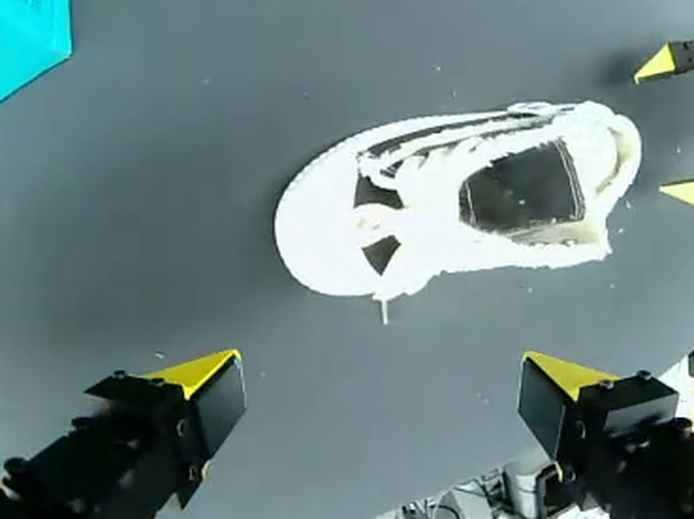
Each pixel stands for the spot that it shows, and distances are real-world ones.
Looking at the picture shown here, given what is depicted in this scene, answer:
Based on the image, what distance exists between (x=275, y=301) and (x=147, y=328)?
103mm

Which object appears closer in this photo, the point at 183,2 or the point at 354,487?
the point at 183,2

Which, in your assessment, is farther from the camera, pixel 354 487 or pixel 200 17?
pixel 354 487

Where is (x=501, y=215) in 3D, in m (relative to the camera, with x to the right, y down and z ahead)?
(0.079, -0.022, 0.194)

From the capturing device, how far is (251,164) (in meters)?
0.25

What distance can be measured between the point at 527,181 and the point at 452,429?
223 mm

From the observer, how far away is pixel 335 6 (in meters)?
0.24

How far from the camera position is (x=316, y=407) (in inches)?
11.55

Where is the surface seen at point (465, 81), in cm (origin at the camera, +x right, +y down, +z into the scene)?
(8.3, -12.6, 25.4)

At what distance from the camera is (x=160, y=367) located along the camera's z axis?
27.7 centimetres

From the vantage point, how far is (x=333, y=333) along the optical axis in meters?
0.28

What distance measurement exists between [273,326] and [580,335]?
0.847 ft

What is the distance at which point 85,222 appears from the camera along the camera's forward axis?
0.25m

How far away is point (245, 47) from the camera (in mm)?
237

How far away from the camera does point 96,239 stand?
25.3 centimetres

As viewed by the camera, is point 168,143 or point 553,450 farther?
point 168,143

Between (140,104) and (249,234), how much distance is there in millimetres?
123

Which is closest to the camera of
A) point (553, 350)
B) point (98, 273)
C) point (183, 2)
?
point (183, 2)

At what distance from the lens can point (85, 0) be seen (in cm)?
21.4

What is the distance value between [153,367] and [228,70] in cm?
22.5

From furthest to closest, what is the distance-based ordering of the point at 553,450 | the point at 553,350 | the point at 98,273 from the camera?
the point at 553,350 → the point at 98,273 → the point at 553,450

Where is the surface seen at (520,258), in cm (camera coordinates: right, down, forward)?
(8.6, 0.1, 18.5)

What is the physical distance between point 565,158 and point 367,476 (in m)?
0.29
